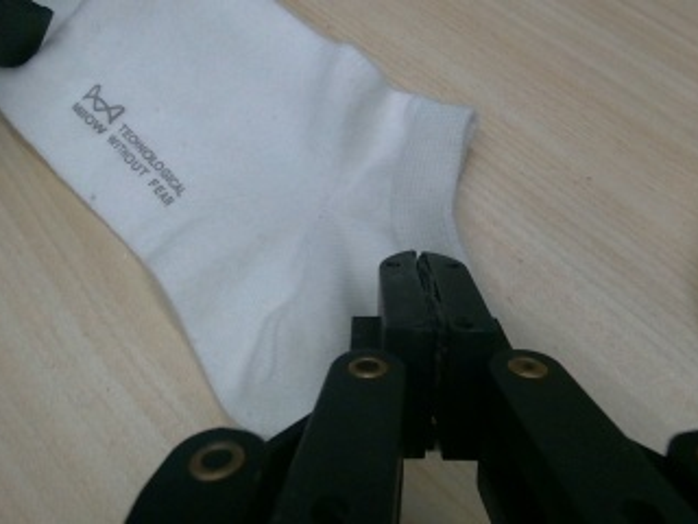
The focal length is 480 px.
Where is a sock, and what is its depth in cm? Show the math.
Location: (267, 169)
Edges: (134, 250), (375, 70)
Span in pixels = sqrt((375 - 134)^2 + (250 - 70)^2) = 301 px
Actual span ≈ 8.2 cm
Depth = focal length * actual span / span in pixels = 480 * 8.2 / 301 = 13.1 cm
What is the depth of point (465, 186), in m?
0.13
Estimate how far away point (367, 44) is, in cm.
14.6
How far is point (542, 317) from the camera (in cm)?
11.4
